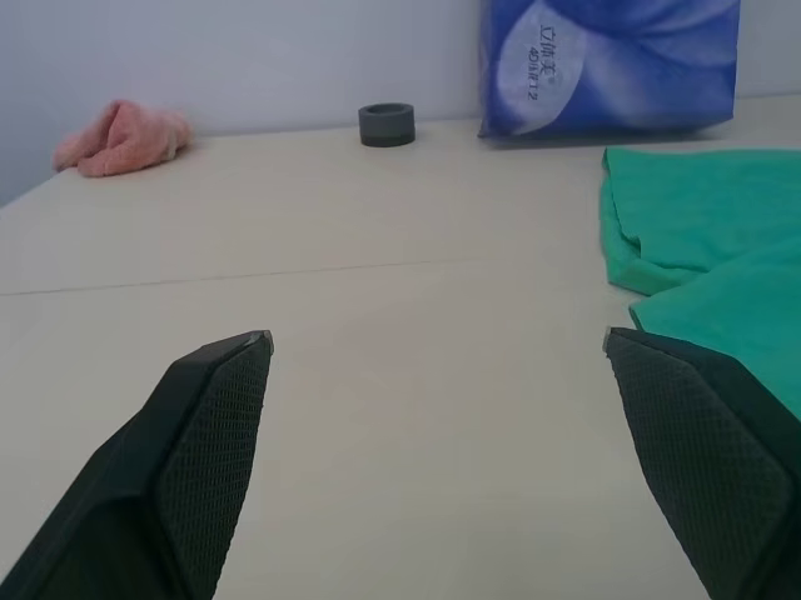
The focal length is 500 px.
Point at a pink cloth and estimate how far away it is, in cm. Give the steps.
Position in the image: (122, 135)
Opposite edges: (54, 154), (185, 121)
Apparent span = √((185 - 54)² + (154 - 121)²) = 135 px
True span ≈ 15.5 cm
Distance from the camera = focal length · true span / apparent span = 500 · 15.5 / 135 = 57.4 cm
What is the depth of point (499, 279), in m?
0.290
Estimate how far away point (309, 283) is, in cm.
30.0
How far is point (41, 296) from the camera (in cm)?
30.8
